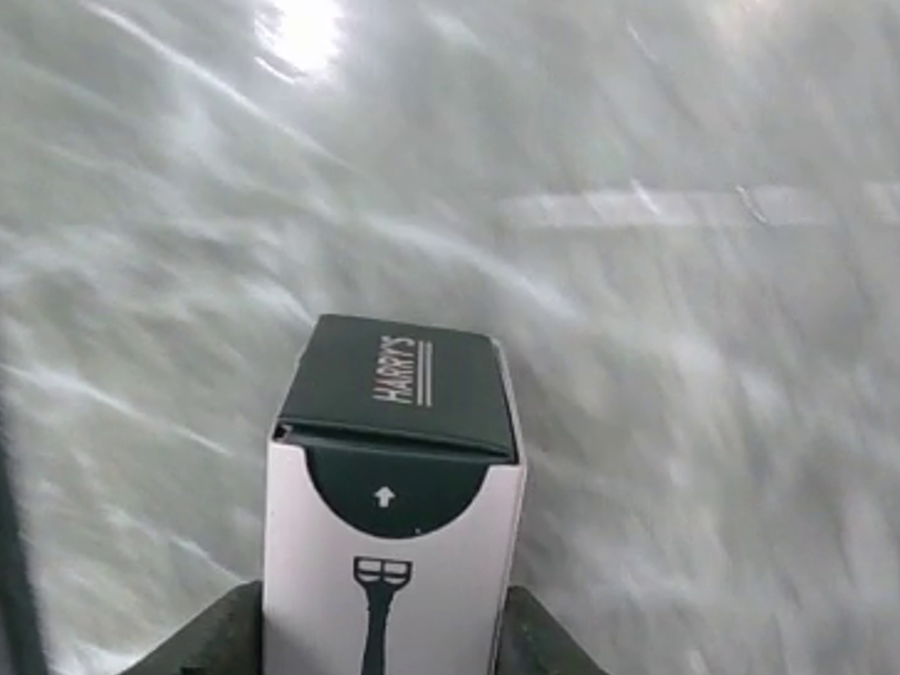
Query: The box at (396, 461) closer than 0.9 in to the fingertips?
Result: Nope.
